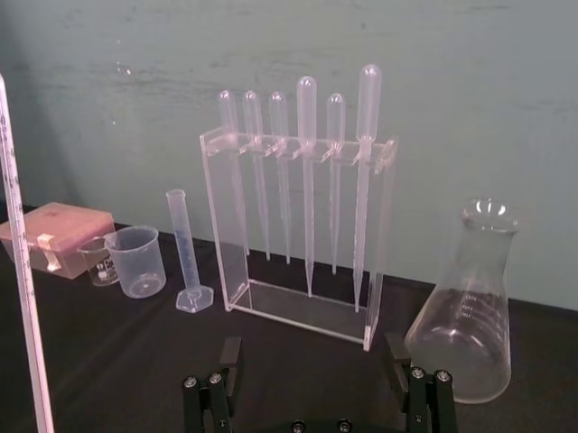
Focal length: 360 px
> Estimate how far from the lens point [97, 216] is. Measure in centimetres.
~46.9 centimeters
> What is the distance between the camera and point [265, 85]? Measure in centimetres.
~64.6 centimeters
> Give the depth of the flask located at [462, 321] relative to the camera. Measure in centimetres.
~28.6 centimeters
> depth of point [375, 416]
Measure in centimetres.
~27.2 centimeters
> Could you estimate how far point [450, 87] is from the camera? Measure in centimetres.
~53.4 centimeters
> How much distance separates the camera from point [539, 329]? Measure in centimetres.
~34.0 centimeters
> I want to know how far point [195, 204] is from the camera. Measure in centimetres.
~85.2 centimeters
